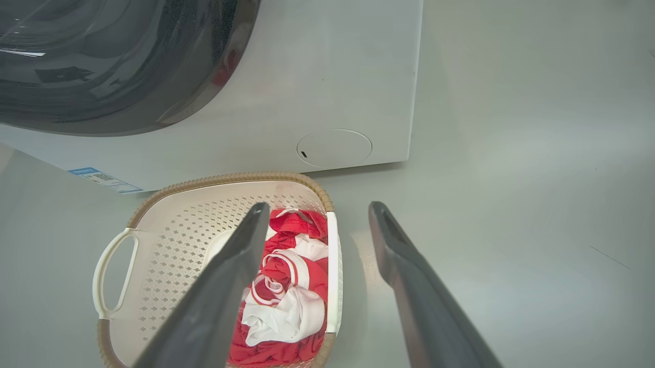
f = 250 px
<question>Distance of the spot at [545, 147] from the lens, in cm?</question>
<answer>38.0 cm</answer>
<question>what depth is the spot at [140, 270] at
(in cm)</question>
<answer>33.1 cm</answer>
<question>Which object has the greater depth, the spot at [605, 189] or the spot at [579, 78]?</question>
<answer>The spot at [579, 78]</answer>
<question>What is the distance between the camera and the spot at [128, 322], in cm?</question>
<answer>30.0 cm</answer>
<question>How much depth separates the spot at [470, 285] from the spot at [543, 108], in cm?</question>
<answer>7.3 cm</answer>
<question>What distance separates the spot at [543, 108] from the spot at [470, 285], in cm?</question>
<answer>32.6 cm</answer>
